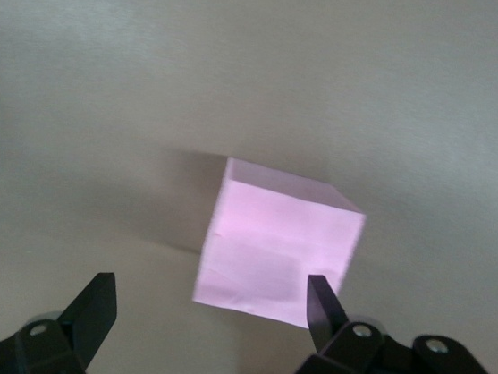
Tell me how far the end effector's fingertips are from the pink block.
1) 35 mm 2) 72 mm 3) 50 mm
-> 3)
